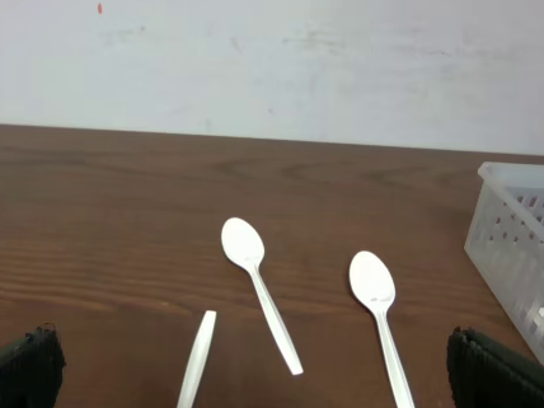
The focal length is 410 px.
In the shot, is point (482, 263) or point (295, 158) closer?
point (482, 263)

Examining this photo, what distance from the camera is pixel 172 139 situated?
0.597m

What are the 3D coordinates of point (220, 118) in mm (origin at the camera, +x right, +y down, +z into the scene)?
(-75, -122, 593)

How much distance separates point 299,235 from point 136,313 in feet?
0.582

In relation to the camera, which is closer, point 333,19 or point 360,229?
point 360,229

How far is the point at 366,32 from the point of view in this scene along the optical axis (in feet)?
1.749

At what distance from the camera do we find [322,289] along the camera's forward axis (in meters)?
0.358

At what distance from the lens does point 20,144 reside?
542mm

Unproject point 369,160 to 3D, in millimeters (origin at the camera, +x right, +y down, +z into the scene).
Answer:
(135, -60, 586)

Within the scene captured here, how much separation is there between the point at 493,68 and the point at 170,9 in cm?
43.0

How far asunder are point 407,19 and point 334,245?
12.41 inches

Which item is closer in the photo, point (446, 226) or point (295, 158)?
point (446, 226)

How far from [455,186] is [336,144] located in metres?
0.175

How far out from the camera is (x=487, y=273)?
37.7cm

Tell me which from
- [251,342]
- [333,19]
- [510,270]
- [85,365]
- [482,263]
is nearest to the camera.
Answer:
[85,365]

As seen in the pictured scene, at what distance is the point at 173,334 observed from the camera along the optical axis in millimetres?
302

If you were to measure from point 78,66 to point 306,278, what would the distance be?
42.6 cm

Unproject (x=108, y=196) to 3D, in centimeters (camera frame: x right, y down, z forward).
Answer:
(-18.3, -0.8, 45.3)

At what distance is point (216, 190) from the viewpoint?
0.484 meters

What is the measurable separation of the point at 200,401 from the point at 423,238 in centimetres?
28.3

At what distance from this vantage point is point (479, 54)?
21.80 inches

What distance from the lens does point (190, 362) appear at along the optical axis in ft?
0.924

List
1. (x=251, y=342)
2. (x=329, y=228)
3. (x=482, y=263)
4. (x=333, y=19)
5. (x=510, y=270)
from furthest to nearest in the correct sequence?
(x=333, y=19) → (x=329, y=228) → (x=482, y=263) → (x=510, y=270) → (x=251, y=342)
